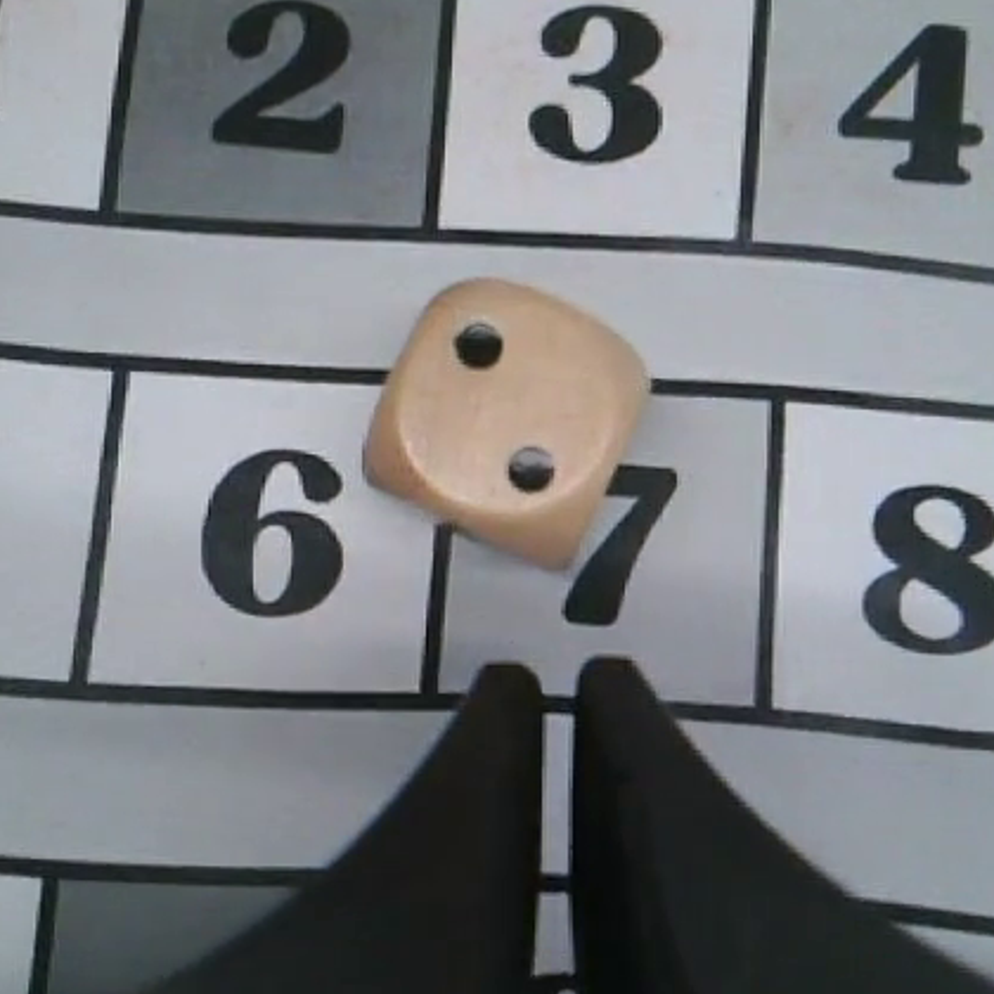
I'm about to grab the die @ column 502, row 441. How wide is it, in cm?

2.9

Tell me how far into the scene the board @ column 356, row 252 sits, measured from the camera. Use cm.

16.7

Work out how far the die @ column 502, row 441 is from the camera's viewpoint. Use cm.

13.4

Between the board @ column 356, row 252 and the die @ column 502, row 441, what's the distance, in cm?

4.8

